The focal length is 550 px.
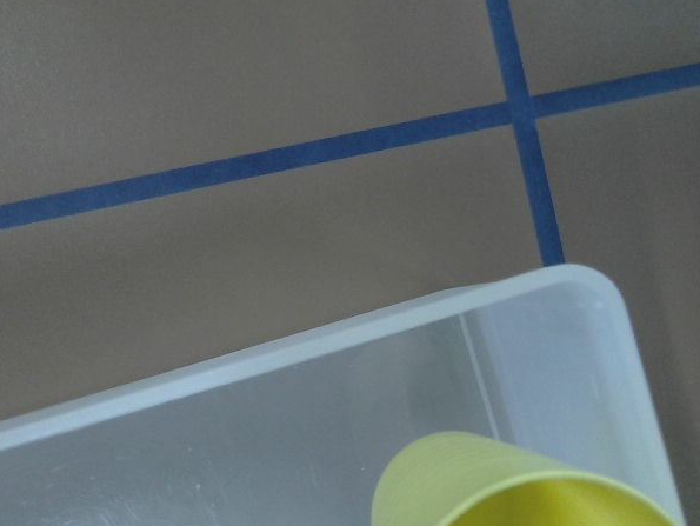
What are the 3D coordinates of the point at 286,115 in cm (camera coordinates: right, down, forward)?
(-2.7, -6.3, 23.4)

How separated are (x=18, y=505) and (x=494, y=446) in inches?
7.57

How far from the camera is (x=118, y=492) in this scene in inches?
8.70

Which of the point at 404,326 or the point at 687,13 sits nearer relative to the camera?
the point at 404,326

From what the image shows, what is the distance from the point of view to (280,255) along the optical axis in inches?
9.16

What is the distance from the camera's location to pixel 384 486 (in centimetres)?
20.7

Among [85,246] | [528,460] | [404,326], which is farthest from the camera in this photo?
[85,246]

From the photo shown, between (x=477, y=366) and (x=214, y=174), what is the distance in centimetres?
13.8

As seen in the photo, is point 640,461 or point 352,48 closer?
point 640,461

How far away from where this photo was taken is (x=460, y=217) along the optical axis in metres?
0.24

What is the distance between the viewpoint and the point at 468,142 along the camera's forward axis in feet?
0.79

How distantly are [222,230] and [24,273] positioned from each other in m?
0.08

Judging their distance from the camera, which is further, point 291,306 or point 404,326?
point 291,306

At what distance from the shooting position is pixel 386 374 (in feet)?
0.76

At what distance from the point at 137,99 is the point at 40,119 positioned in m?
0.04

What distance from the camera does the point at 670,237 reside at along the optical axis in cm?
24.5

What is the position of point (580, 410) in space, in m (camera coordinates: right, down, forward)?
(0.073, 0.046, 0.173)

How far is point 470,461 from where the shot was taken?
0.617 feet

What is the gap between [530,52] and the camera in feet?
0.79

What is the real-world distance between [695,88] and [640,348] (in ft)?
0.39

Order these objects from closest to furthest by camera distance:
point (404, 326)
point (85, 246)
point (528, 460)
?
point (404, 326), point (528, 460), point (85, 246)

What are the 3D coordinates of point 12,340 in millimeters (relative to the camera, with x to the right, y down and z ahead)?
(-139, 32, 223)

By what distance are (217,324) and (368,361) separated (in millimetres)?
66
